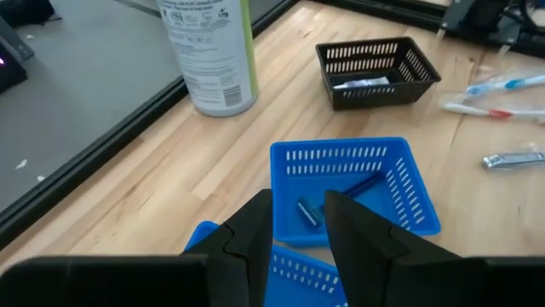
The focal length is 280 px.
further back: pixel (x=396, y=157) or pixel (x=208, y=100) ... Pixel (x=208, y=100)
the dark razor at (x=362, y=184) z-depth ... 33 cm
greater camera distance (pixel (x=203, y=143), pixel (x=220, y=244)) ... Pixel (x=203, y=143)
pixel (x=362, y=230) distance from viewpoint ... 7 cm
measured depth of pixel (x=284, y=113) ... 42 cm
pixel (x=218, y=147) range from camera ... 39 cm
